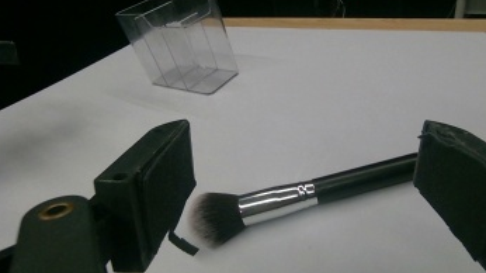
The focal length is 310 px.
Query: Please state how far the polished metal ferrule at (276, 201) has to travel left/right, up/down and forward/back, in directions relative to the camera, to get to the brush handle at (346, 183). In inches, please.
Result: 1.8 inches right, 0.5 inches up, 0.0 inches forward
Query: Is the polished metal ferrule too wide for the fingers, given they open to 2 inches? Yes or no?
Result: no
